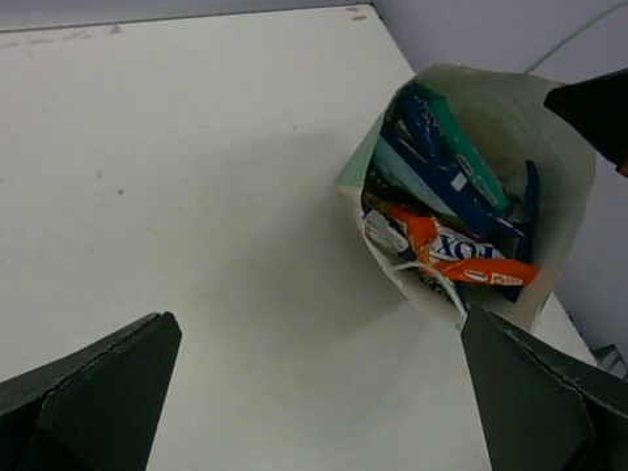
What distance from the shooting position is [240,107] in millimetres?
661

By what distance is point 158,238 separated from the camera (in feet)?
1.768

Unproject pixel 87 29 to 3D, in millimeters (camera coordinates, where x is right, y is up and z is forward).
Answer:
(-260, 236, 611)

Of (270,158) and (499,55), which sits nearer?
(270,158)

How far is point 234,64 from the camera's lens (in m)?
0.689

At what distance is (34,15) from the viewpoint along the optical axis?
23.18 inches

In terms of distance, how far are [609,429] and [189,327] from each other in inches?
19.05

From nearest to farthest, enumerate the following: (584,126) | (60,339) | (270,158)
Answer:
(584,126), (60,339), (270,158)

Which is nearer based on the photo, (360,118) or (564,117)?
(564,117)

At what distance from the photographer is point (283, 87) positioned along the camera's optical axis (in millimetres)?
710

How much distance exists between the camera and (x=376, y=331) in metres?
0.608

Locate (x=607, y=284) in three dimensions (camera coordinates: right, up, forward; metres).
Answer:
(0.465, -0.077, 0.774)

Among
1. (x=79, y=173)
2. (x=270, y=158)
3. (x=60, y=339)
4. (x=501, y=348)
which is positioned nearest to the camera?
(x=501, y=348)

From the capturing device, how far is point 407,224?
1.593 ft

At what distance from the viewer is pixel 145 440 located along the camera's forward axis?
0.421 feet

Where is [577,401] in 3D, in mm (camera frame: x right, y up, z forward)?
(40, -25, 74)

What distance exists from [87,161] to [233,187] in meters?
0.155

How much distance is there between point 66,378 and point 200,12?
69.4 centimetres

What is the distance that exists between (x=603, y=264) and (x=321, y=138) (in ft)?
1.588

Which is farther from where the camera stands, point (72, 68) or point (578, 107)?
point (72, 68)

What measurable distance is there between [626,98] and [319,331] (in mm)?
372

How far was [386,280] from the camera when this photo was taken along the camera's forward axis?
64.7 cm

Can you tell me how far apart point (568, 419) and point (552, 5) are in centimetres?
79.4
